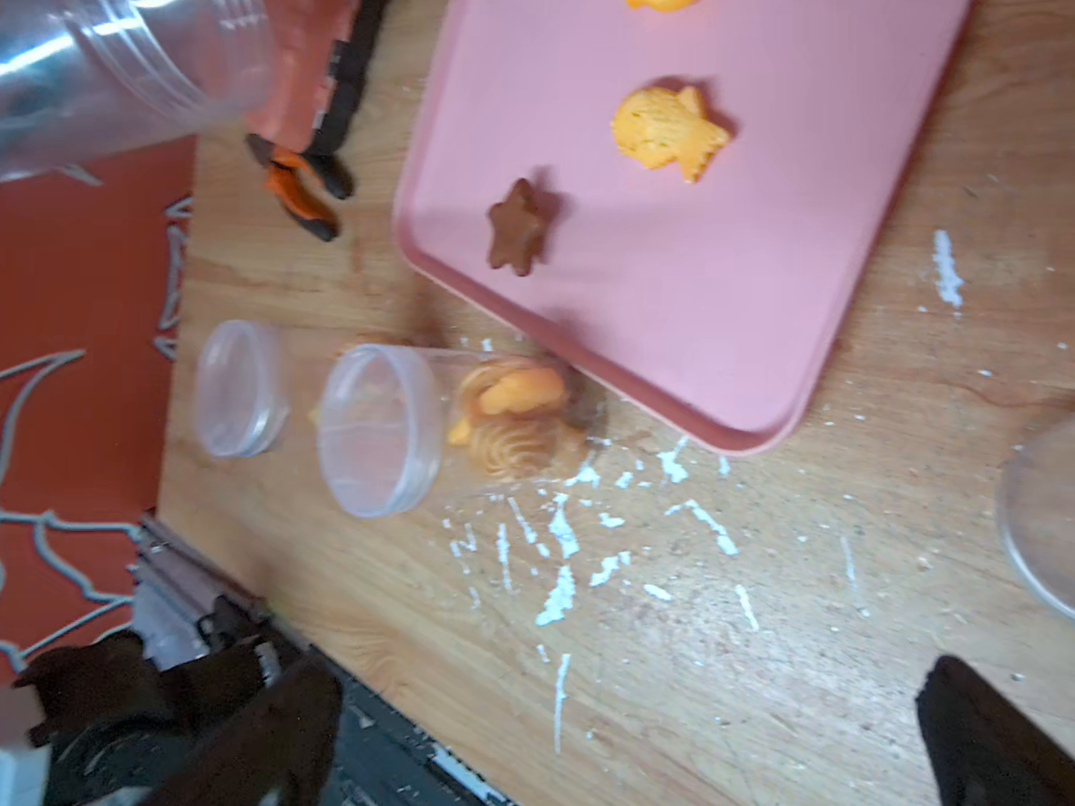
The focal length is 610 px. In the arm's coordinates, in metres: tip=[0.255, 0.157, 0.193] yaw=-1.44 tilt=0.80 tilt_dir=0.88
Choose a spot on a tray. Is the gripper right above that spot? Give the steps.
Tray: pixel (686, 290)
Where the gripper would land: (895, 520)
Error right in the image ≈ -0.092 m
Error up in the image ≈ 0.094 m
Image right, in the arm's axes = (cos(yaw), sin(yaw)) = (cos(-1.44), sin(-1.44)) = (0.130, -0.991)
Image up, in the arm's axes = (-sin(yaw), cos(yaw)) = (0.991, 0.130)
Move = error right * image right + error up * image up = -0.092 * (0.130, -0.991) + 0.094 * (0.991, 0.130) = (0.081, 0.103) m
Target = tip + move = (0.255, 0.157) + (0.081, 0.103) = (0.336, 0.260) m
Length of the move = sqrt(0.081^2 + 0.103^2) = 0.131 m
Lined up (within 0.02 m)? 0.131 >= 0.02, so no
